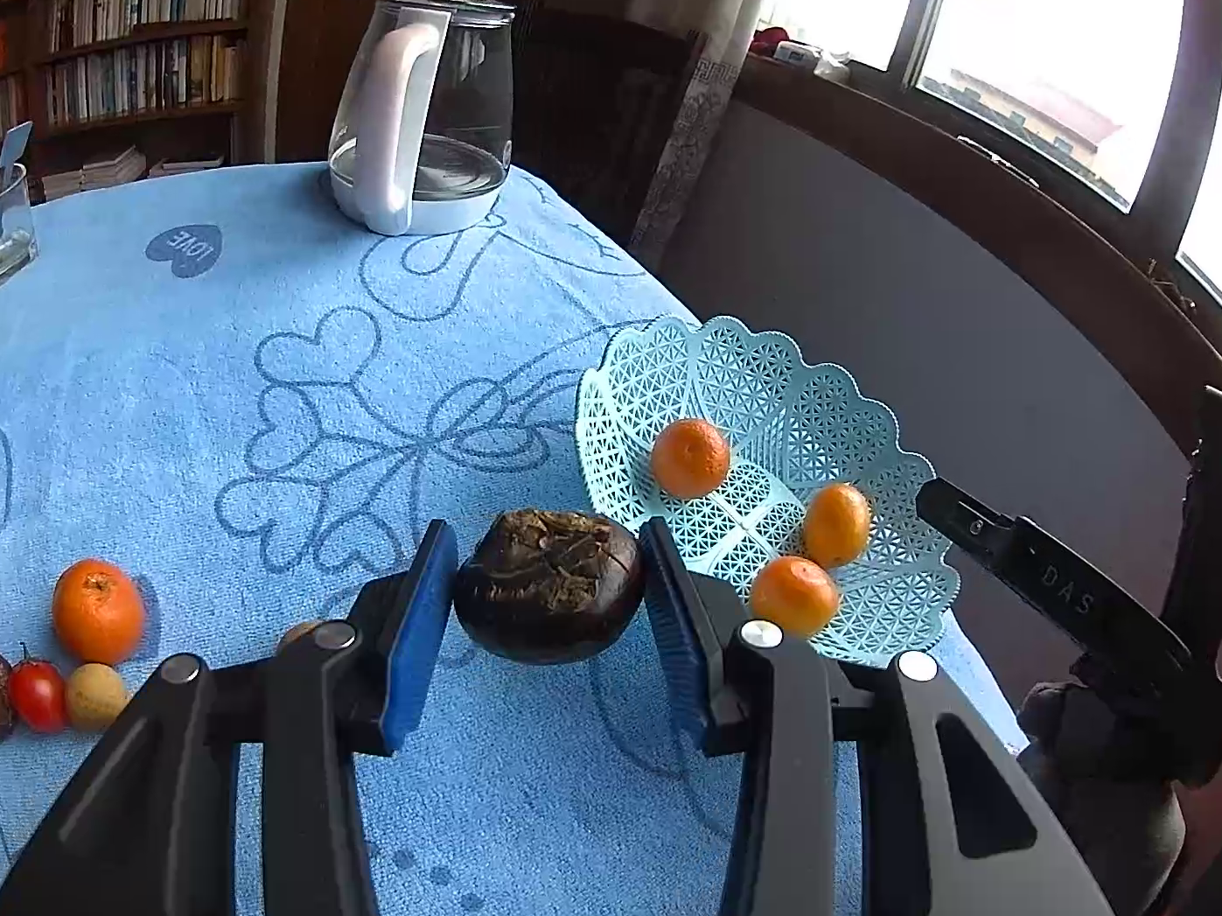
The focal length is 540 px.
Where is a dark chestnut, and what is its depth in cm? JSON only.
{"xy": [549, 588], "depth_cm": 9.7}
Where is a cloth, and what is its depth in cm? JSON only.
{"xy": [204, 360], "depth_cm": 24.9}
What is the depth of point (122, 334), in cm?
24.4
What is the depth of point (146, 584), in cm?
16.2
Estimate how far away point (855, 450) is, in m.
0.284
